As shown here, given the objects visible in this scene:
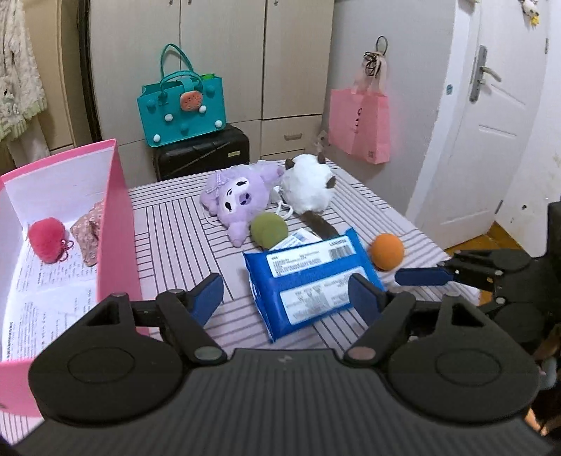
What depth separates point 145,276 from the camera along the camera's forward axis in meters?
0.254

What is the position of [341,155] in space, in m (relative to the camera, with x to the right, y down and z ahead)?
(0.279, -0.293, 1.210)

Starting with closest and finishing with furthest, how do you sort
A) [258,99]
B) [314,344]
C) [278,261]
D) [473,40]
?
[314,344]
[278,261]
[473,40]
[258,99]

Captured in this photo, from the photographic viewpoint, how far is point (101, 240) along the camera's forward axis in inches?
5.48

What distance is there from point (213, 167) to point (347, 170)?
0.632 m

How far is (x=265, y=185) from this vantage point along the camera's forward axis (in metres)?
0.319

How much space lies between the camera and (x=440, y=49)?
58.9cm

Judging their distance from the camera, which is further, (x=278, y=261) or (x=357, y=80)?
(x=357, y=80)

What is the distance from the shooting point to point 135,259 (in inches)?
10.17

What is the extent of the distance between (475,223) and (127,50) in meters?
1.883

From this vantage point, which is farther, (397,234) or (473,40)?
(473,40)

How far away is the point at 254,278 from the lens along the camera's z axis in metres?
0.228

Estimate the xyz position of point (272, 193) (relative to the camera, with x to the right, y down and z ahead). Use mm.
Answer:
(-15, -32, 365)

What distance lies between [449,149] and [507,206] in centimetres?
94.1

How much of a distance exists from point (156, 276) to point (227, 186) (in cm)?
14.2

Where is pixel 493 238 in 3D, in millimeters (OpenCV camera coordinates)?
(1422, 146, 1338)

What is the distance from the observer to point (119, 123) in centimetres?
82.9

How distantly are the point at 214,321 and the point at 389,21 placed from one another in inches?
42.95

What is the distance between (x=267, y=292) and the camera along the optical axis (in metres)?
0.220

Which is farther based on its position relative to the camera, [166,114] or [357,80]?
[357,80]

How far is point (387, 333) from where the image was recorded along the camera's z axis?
0.070 meters

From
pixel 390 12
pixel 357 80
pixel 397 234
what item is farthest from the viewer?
pixel 357 80

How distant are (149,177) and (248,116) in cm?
51.6
